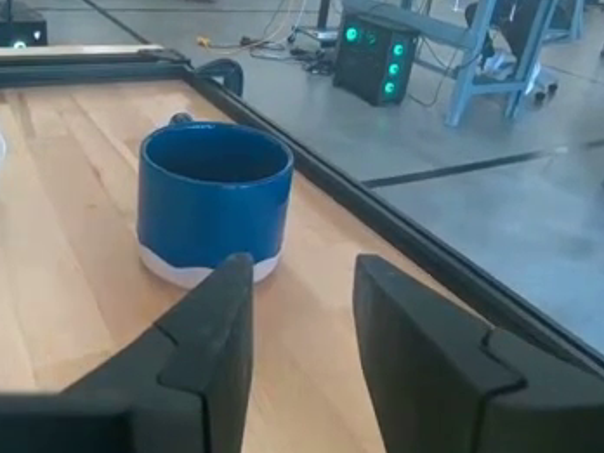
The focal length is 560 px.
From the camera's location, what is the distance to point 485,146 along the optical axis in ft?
10.020

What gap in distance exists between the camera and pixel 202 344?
69 millimetres

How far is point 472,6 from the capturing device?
10.221 feet

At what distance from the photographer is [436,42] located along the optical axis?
10.802 ft

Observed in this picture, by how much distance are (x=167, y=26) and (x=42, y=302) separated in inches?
148.48

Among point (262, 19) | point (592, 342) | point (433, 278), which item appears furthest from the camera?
point (262, 19)

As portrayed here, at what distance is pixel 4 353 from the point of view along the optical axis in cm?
29.2

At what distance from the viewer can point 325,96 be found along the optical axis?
3.424m

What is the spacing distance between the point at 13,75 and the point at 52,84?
1.85 inches

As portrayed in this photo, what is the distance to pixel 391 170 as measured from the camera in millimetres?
2585

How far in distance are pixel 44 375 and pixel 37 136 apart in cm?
32.9

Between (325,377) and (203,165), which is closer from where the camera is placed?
(325,377)

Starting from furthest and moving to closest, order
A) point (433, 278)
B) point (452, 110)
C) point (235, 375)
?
point (452, 110)
point (433, 278)
point (235, 375)

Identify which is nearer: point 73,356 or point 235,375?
point 235,375

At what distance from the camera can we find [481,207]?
2403mm

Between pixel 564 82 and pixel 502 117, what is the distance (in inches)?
46.64

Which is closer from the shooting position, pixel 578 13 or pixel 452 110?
pixel 452 110

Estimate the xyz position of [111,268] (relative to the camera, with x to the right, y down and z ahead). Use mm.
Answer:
(-129, 28, 372)

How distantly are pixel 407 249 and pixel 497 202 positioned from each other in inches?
85.23

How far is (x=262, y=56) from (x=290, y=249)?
3806 mm

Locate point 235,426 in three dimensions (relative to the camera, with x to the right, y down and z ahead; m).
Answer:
(-0.010, 0.029, 0.083)

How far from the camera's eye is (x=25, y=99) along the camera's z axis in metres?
0.612

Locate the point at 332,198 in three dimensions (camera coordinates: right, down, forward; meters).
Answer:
(0.026, -0.026, 0.509)
